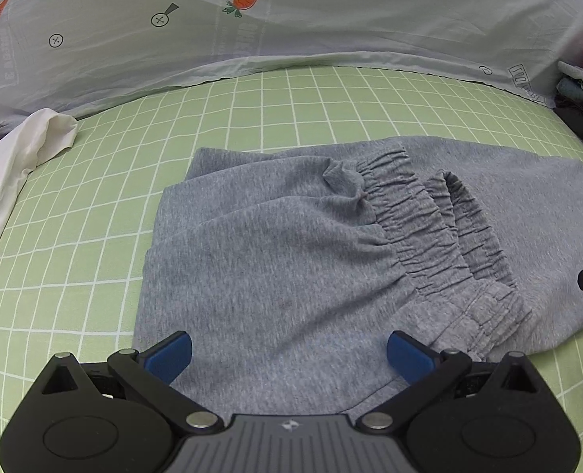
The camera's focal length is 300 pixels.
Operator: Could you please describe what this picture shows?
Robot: A grey garment with a gathered elastic band lies partly folded on a green checked surface, with black and blue gripper parts at the bottom and other fabric around the edges.
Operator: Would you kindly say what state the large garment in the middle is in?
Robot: It is partly folded, with some of it still spread out to the right.
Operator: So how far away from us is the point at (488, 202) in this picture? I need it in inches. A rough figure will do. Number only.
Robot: 9
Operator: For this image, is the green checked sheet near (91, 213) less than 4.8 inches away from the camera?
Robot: Nope
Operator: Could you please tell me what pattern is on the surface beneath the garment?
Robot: A grid of white lines
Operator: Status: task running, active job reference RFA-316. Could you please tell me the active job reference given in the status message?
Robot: RFA-316
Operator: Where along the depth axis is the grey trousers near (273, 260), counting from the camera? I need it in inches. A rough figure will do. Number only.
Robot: 8
